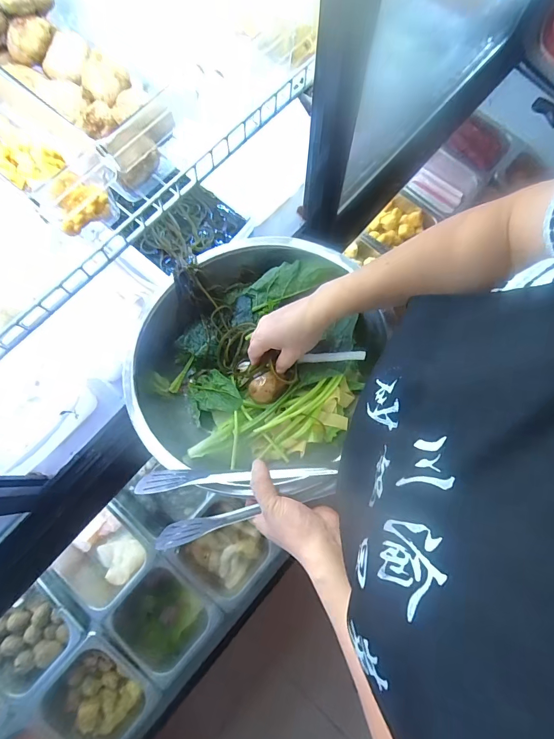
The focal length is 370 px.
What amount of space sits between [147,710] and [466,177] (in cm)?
139.1

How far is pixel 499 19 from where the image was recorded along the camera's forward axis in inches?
30.82

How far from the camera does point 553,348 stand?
179mm

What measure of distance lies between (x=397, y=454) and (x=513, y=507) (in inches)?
3.23

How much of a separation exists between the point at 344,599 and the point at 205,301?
431 mm

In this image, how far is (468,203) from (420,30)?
422mm

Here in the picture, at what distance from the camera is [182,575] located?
720 mm

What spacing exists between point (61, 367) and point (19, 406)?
87mm

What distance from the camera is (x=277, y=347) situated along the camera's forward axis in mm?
471

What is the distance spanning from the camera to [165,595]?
79.2 centimetres

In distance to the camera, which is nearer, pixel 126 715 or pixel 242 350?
pixel 242 350

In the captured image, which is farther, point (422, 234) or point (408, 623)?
point (422, 234)

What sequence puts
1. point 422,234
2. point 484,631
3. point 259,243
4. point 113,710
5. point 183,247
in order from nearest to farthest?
point 484,631 < point 422,234 < point 259,243 < point 183,247 < point 113,710

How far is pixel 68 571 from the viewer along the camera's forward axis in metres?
0.77

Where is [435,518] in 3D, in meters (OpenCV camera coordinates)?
(0.084, 0.079, 0.194)

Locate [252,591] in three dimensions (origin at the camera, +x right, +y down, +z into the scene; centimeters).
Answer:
(-4.9, 44.7, 74.1)

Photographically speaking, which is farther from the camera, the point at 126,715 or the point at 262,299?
the point at 126,715

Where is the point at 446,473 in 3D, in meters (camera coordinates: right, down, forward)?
(0.091, 0.056, 0.198)

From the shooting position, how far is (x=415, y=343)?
0.27 metres

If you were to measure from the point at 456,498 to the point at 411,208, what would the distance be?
0.93 meters

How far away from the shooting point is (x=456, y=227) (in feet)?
1.27

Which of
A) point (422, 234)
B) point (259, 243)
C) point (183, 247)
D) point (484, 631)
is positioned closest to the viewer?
point (484, 631)

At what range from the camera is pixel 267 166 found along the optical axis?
79.8 cm
